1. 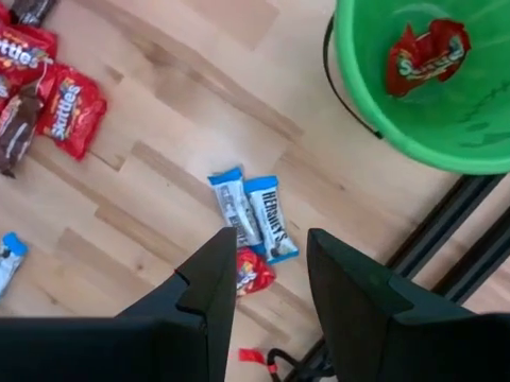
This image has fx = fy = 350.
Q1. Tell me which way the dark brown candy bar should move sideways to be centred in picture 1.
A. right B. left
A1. A.

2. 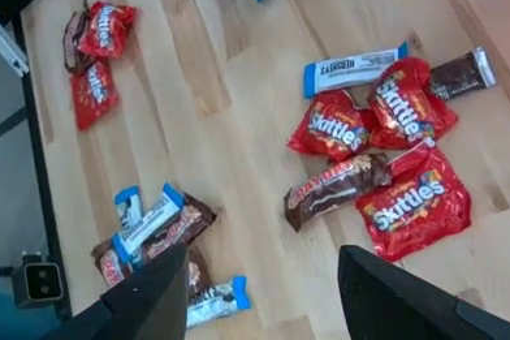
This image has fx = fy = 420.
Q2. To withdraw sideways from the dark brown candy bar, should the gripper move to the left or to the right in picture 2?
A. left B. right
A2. A.

